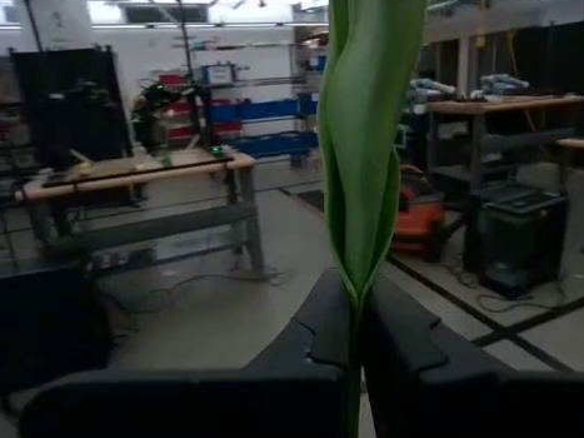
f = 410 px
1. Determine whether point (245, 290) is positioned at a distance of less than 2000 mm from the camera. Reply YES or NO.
NO
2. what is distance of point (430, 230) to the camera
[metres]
I'd estimate 2.832 m.
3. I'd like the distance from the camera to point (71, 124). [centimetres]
That's 251.7 cm.
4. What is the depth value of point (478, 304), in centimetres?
Around 227.0 cm.
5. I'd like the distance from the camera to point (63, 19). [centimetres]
About 336.2 cm.
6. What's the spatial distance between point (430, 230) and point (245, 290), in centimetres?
My estimate is 135.9 cm.
